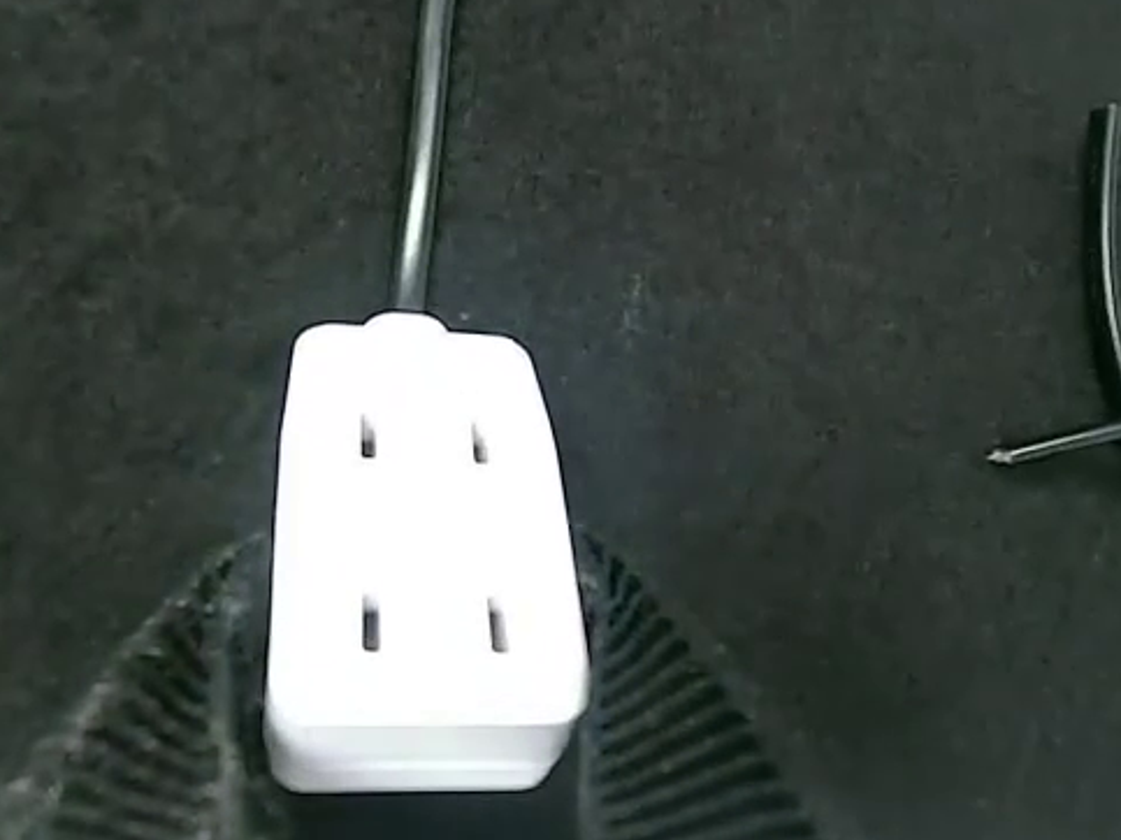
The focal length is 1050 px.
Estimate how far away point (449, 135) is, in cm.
14.8
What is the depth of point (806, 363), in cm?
16.3
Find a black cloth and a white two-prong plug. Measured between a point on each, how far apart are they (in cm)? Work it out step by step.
Black cloth: pixel (764, 177), depth ~ 16.5 cm
White two-prong plug: pixel (425, 641), depth ~ 9.9 cm
Difference across the image ~ 7.8 cm
Depth difference = 16.5 - 9.9 = 6.6 cm
Total distance = sqrt(difference across the image**2 + depth difference**2) = sqrt(7.8**2 + 6.6**2) = 10.2 cm
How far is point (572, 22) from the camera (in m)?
0.157
